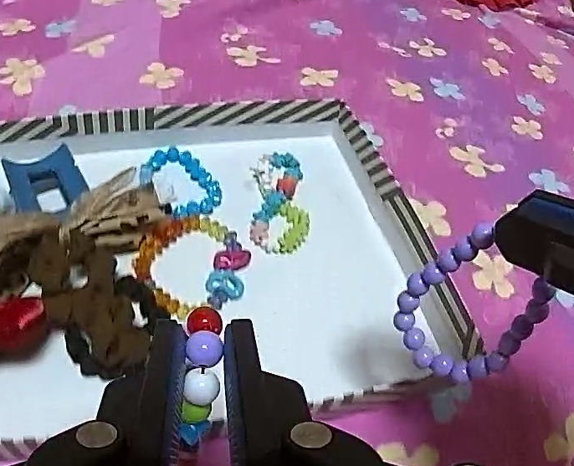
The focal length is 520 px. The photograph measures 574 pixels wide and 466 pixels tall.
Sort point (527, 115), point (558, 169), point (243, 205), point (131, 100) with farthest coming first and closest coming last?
point (527, 115), point (558, 169), point (131, 100), point (243, 205)

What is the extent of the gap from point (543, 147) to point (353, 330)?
314 millimetres

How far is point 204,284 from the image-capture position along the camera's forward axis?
11.85 inches

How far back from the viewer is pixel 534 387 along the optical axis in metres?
0.290

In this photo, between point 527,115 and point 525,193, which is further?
point 527,115

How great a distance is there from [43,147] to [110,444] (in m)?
0.314

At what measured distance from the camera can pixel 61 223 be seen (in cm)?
26.2

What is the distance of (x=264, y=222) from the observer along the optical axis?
1.076 feet

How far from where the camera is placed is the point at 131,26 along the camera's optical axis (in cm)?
47.8

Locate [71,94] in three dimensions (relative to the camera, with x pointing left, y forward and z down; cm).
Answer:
(18.3, 40.3, -11.9)

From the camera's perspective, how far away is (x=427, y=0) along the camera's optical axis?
2.242 ft

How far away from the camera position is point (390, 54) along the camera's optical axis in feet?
1.772

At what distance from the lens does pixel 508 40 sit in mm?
637

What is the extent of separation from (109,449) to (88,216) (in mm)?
215

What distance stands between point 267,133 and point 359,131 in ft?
0.234

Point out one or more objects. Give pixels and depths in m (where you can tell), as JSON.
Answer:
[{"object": "blue bead bracelet", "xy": [184, 177]}, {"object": "pastel bracelet", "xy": [278, 210]}, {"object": "purple bead bracelet", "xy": [448, 310]}, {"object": "brown scrunchie", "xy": [79, 278], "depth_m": 0.268}, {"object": "multicoloured bead bracelet", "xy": [203, 352]}, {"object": "orange-rainbow bracelet", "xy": [180, 252]}]

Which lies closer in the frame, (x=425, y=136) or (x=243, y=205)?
(x=243, y=205)

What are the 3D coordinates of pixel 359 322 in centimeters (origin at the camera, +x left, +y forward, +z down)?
(-4.4, 30.3, 5.3)
